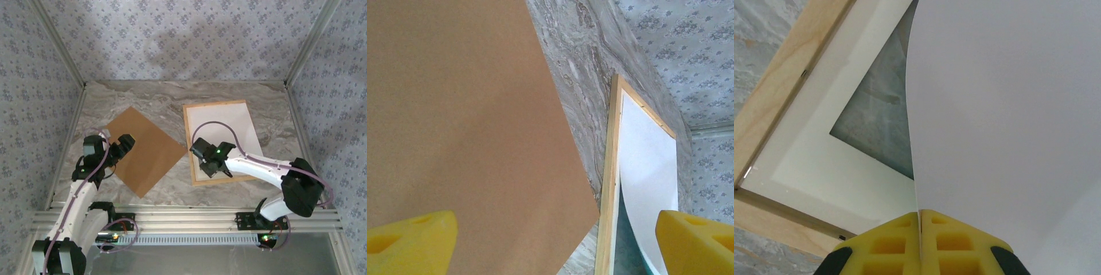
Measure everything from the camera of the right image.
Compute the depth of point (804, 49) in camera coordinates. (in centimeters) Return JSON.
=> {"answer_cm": 11.7}
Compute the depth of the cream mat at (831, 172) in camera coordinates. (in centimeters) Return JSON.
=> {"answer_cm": 14.1}
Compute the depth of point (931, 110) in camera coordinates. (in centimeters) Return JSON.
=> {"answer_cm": 13.8}
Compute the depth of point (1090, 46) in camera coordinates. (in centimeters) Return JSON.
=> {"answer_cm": 15.3}
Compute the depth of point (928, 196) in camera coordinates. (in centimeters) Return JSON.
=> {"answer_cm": 14.3}
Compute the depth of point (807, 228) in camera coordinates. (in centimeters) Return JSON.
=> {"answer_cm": 13.4}
